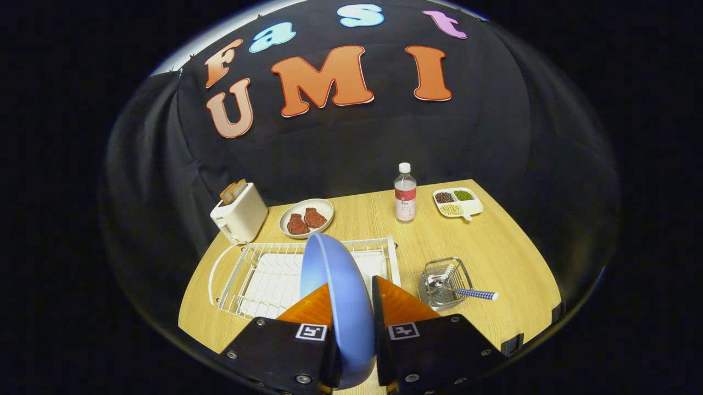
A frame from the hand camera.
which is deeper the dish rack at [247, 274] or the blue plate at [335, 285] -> The dish rack sits farther back.
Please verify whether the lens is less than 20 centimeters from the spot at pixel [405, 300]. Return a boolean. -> true
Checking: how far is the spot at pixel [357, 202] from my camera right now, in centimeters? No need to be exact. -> Roughly 66 centimeters.
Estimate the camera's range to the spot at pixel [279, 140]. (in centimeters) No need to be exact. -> It's about 63 centimeters away.
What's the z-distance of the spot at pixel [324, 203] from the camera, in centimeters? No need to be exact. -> About 64 centimeters from the camera.
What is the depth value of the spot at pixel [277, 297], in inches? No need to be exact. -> The camera is 13 inches from the spot at pixel [277, 297].
